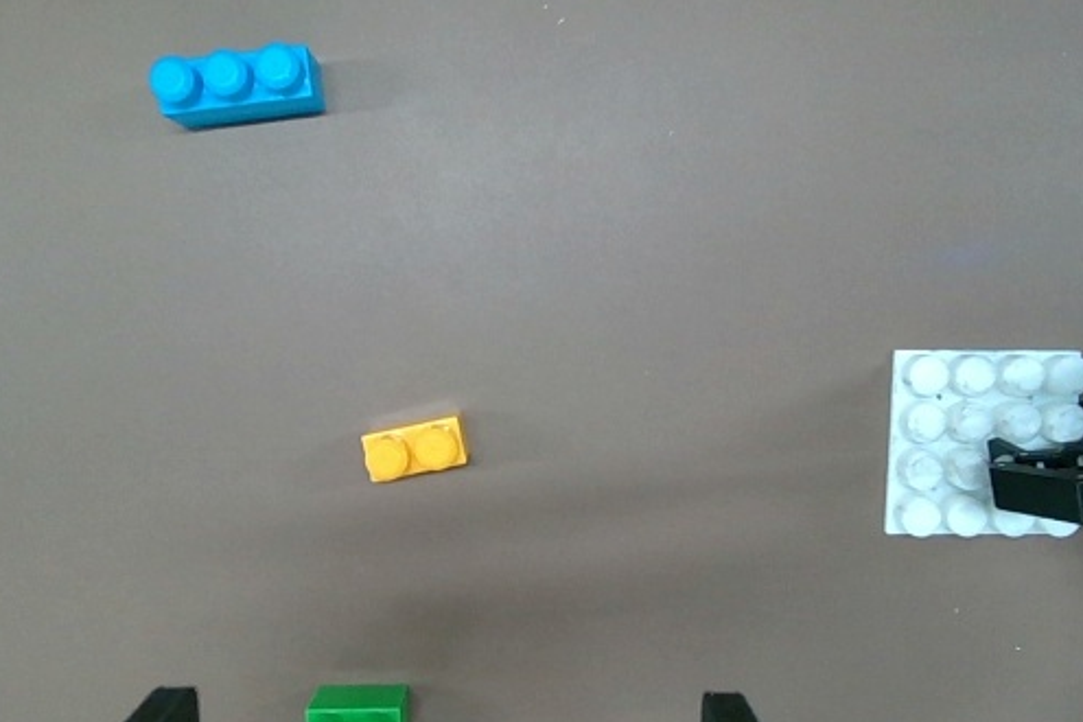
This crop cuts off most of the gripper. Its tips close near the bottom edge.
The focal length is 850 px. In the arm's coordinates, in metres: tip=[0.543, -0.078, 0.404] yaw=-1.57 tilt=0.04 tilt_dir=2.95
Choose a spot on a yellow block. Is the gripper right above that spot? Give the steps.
Yellow block: pixel (421, 447)
Where the gripper would land: (497, 405)
Gap right in the picture ≈ -0.048 m
Gap up in the picture ≈ -0.020 m
Picture right, in the arm's axes = (cos(yaw), sin(yaw)) = (cos(-1.57), sin(-1.57)) = (0.001, -1.000)
Picture up, in the arm's axes = (-sin(yaw), cos(yaw)) = (1.000, 0.001)
Move = gap right · picture right + gap up · picture up = -0.048 · (0.001, -1.000) + (-0.020) · (1.000, 0.001) = (-0.020, 0.048) m
Goal = tip + move = (0.543, -0.078) + (-0.020, 0.048) = (0.523, -0.030) m
Length of the move = √((-0.020)² + 0.048²) = 0.052 m
Lined up (within 0.02 m)? 0.052 ≥ 0.02, so no
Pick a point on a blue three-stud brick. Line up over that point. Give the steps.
Blue three-stud brick: pixel (226, 86)
Where the gripper would land: (497, 405)
Gap right in the picture ≈ -0.156 m
Gap up in the picture ≈ 0.202 m
Picture right, in the arm's axes = (cos(yaw), sin(yaw)) = (cos(-1.57), sin(-1.57)) = (0.001, -1.000)
Picture up, in the arm's axes = (-sin(yaw), cos(yaw)) = (1.000, 0.001)
Move = gap right · picture right + gap up · picture up = -0.156 · (0.001, -1.000) + 0.202 · (1.000, 0.001) = (0.202, 0.156) m
Goal = tip + move = (0.543, -0.078) + (0.202, 0.156) = (0.745, 0.078) m
Length of the move = √(0.202² + 0.156²) = 0.255 m
Lined up before moving (within 0.02 m)? 0.255 ≥ 0.02, so no
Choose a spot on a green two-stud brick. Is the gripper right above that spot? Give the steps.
Green two-stud brick: pixel (362, 720)
Where the gripper would land: (497, 405)
Gap right in the picture ≈ -0.094 m
Gap up in the picture ≈ -0.205 m
Picture right, in the arm's axes = (cos(yaw), sin(yaw)) = (cos(-1.57), sin(-1.57)) = (0.001, -1.000)
Picture up, in the arm's axes = (-sin(yaw), cos(yaw)) = (1.000, 0.001)
Move = gap right · picture right + gap up · picture up = -0.094 · (0.001, -1.000) + (-0.205) · (1.000, 0.001) = (-0.205, 0.094) m
Goal = tip + move = (0.543, -0.078) + (-0.205, 0.094) = (0.338, 0.016) m
Length of the move = √((-0.205)² + 0.094²) = 0.226 m
Lined up (within 0.02 m)? 0.226 ≥ 0.02, so no
